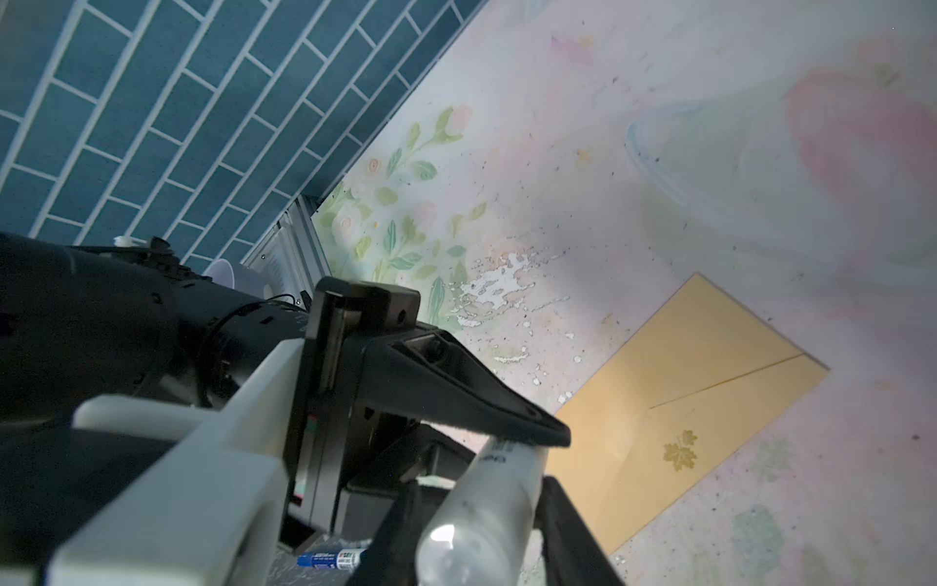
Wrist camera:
Is the small gold leaf emblem less than 40 centimetres from the gripper's fingertips? Reply YES or NO. YES
What distance is the translucent white tube from the camera at? Don't use digits. Eight centimetres
